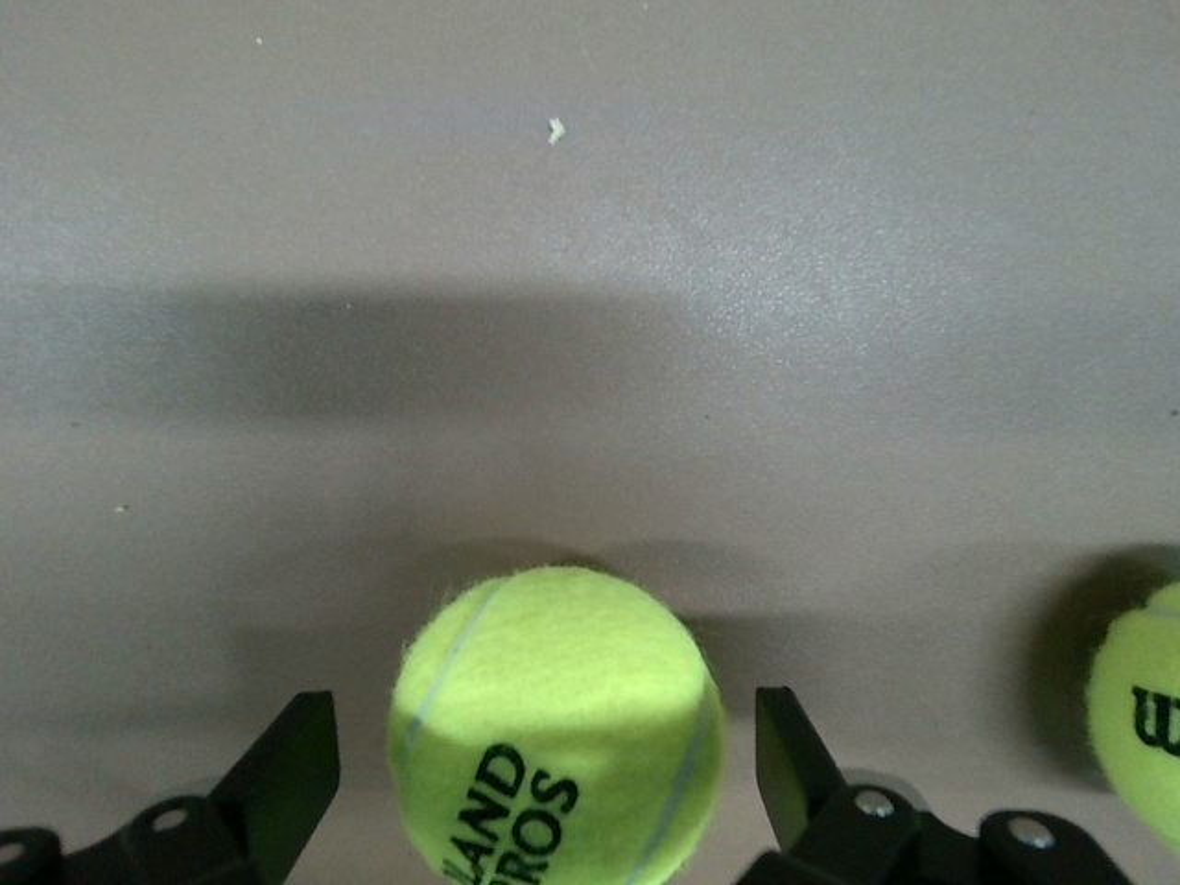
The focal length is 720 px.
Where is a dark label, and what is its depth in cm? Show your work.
Position in the image: (509, 819)
Edges: (464, 805), (559, 846)
Span in the image = sqrt((559 - 464)^2 + (846 - 805)^2) = 103 px
Physical span: about 1.7 cm
Distance = focal length * physical span / span in the image = 720 * 1.7 / 103 = 11.9 cm
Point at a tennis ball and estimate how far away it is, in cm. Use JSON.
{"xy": [559, 723], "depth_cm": 11.9}
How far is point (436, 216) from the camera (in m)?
0.158
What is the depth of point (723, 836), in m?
0.183
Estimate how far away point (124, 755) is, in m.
0.180
